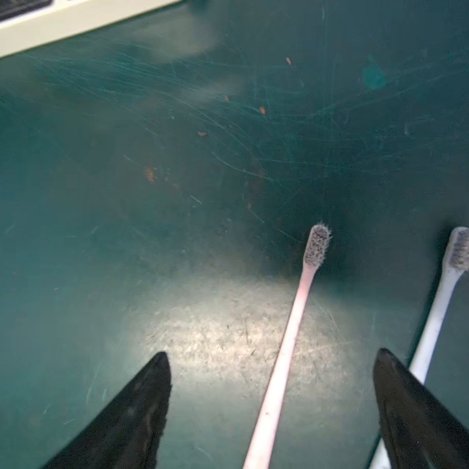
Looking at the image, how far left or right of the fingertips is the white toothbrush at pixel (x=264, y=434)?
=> left: 0.2 cm
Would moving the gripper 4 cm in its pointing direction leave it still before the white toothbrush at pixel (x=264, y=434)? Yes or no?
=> no
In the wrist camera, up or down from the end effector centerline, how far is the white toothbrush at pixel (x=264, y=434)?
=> down: 9.0 cm
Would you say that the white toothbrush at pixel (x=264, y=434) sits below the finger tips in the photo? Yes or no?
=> yes
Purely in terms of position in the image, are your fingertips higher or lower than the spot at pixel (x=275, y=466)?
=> higher
